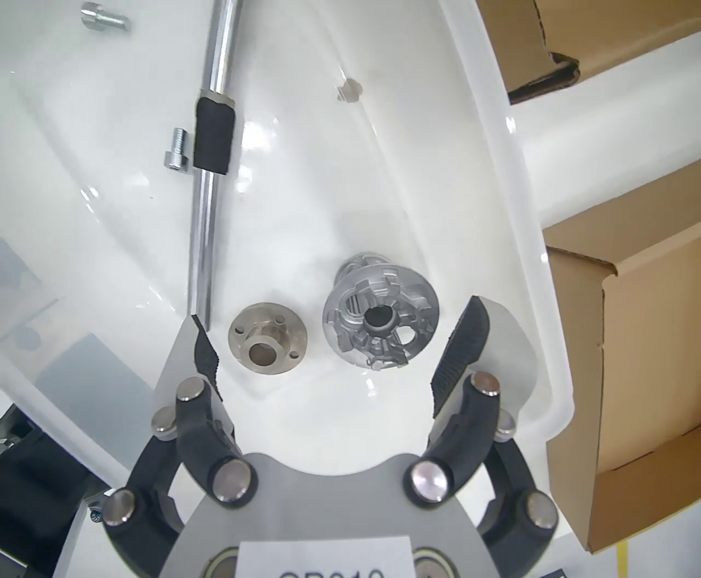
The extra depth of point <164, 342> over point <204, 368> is 4 inches.
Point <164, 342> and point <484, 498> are 13 inches apart.
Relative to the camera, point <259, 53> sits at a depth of 5 inches.
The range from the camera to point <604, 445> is 10 inches.
